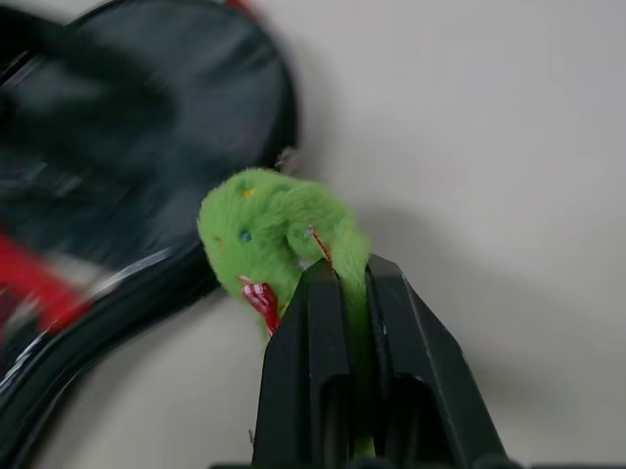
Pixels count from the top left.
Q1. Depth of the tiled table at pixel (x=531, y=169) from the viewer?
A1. not in view

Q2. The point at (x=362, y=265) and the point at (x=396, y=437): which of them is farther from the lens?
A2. the point at (x=362, y=265)

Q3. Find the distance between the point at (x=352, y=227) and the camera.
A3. about 3.8 inches

